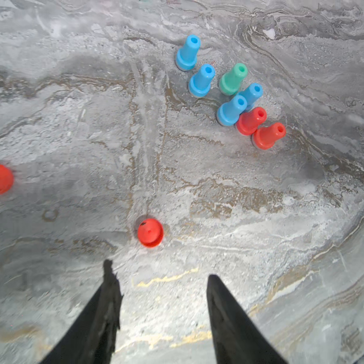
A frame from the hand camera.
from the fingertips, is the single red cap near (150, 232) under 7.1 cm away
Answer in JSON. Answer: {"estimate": false}
